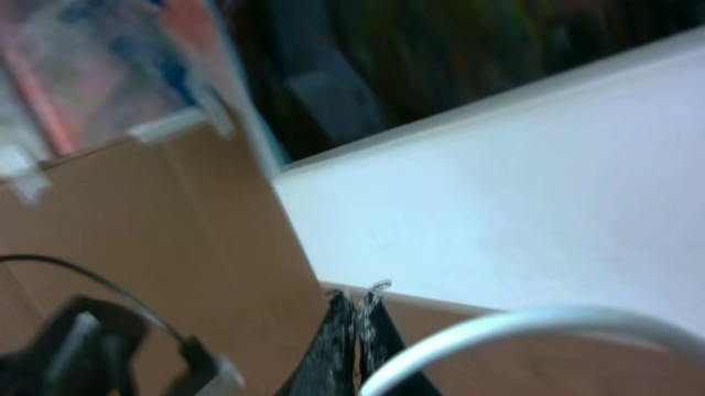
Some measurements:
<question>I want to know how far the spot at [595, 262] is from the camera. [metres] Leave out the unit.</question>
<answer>0.51</answer>
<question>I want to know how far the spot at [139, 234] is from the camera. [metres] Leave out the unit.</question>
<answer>0.86</answer>
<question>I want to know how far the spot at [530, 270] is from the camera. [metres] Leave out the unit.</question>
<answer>0.59</answer>
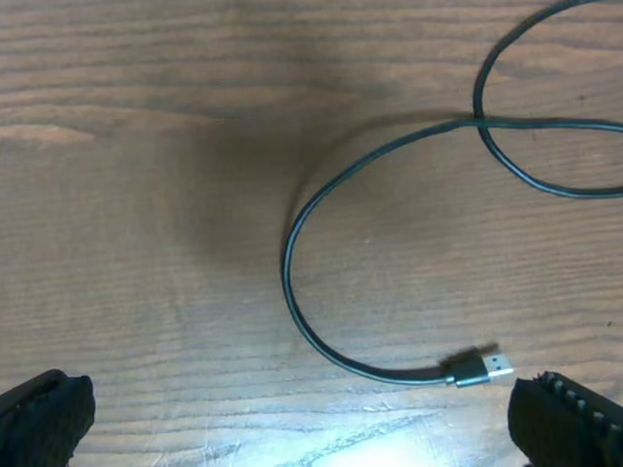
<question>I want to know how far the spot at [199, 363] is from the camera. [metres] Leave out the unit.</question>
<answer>0.25</answer>
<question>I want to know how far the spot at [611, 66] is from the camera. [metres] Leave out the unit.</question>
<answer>0.27</answer>
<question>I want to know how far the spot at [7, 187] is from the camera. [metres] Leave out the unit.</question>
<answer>0.26</answer>
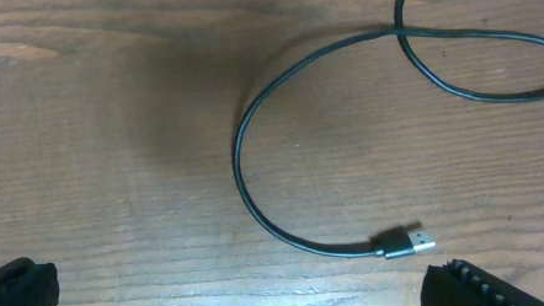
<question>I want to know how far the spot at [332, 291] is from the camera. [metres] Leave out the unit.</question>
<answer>0.25</answer>
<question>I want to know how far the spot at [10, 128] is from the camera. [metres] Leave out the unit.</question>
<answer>0.25</answer>
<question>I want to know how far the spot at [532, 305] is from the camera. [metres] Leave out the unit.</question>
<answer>0.08</answer>
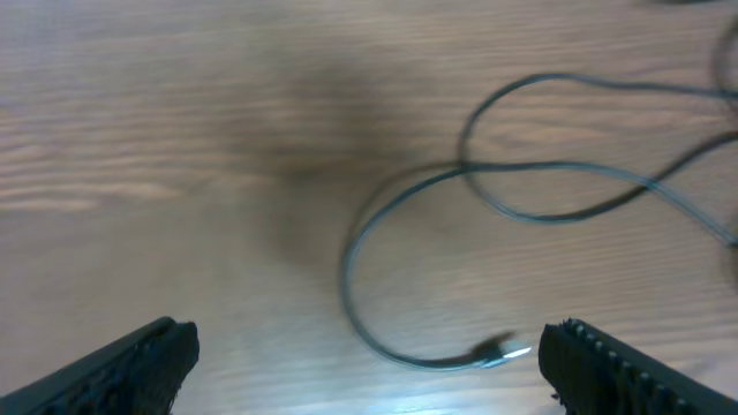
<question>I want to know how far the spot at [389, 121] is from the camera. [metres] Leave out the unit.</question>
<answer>0.30</answer>
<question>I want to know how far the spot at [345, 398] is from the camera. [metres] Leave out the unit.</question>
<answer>0.25</answer>
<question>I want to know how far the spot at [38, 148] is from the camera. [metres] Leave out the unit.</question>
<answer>0.28</answer>
